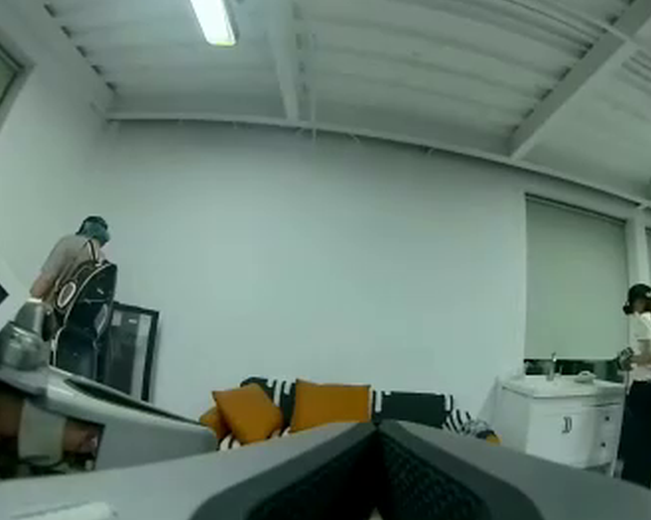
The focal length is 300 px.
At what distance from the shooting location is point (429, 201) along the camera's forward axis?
236.2cm

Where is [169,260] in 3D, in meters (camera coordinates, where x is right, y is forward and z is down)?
(-1.249, 2.333, 0.004)

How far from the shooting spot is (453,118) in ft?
7.21

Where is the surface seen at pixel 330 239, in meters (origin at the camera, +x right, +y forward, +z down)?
(0.036, 2.319, -0.162)

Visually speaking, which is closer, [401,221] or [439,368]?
[439,368]

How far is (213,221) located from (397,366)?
1824 millimetres

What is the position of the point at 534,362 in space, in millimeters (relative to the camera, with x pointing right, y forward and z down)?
(1836, 2165, 924)

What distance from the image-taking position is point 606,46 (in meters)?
1.01

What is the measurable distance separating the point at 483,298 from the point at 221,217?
2.21m

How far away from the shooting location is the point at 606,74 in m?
1.11

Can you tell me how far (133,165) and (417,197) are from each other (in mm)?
2558

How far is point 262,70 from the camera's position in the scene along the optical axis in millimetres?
2104

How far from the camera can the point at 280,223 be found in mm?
2361

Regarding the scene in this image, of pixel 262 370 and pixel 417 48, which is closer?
pixel 417 48

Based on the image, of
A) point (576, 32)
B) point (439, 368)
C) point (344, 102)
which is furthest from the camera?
point (344, 102)

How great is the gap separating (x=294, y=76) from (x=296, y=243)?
4.033ft

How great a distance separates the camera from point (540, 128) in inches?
68.80

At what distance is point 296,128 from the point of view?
2555 mm

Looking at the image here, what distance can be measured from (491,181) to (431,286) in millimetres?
1159

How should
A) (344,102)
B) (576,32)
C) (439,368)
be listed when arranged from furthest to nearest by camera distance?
(344,102)
(439,368)
(576,32)

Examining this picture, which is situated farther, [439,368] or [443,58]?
[439,368]

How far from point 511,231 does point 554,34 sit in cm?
158.4

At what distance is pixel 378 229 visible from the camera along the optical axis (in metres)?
2.32
